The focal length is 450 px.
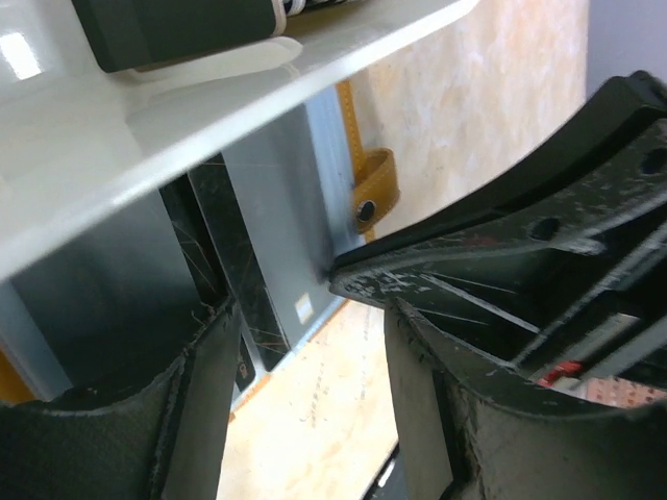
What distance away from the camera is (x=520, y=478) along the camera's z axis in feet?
0.187

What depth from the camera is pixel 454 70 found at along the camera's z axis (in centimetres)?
26.2

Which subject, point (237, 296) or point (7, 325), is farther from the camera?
point (237, 296)

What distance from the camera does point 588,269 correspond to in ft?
0.499

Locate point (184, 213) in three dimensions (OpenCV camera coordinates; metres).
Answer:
(-0.043, -0.011, 0.128)

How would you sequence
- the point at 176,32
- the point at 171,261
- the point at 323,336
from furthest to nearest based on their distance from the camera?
the point at 323,336 > the point at 171,261 > the point at 176,32

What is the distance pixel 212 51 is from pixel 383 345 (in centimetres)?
19.3

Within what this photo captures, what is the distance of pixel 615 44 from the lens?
519mm

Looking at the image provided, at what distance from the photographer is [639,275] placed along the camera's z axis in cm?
14.6

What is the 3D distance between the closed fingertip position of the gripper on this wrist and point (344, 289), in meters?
0.033

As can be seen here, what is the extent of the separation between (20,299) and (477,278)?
0.469ft

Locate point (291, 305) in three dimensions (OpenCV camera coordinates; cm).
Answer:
(-1.6, 2.1, 17.1)

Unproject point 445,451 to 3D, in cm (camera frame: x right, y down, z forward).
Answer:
(2.0, 3.7, 8.2)

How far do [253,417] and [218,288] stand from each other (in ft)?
0.216

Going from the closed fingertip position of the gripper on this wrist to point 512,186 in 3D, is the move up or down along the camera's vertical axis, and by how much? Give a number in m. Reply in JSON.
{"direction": "up", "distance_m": 0.041}

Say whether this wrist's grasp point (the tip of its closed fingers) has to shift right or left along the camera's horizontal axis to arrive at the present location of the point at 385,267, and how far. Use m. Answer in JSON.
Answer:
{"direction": "right", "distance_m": 0.026}

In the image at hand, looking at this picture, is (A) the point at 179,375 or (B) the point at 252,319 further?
(B) the point at 252,319

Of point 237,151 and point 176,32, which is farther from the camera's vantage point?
point 237,151

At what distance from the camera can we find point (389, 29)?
0.084 m

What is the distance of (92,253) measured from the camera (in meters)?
0.109

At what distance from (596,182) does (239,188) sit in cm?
10.8

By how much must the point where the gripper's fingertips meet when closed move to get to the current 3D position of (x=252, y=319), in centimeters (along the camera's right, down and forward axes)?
(-2.1, 0.5, 1.0)

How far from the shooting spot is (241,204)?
0.464 ft

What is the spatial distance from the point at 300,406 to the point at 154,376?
13.1 cm

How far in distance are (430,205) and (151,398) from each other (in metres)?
0.221

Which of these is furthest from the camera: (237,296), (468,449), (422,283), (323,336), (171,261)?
(323,336)

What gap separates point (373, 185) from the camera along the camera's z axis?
0.646ft
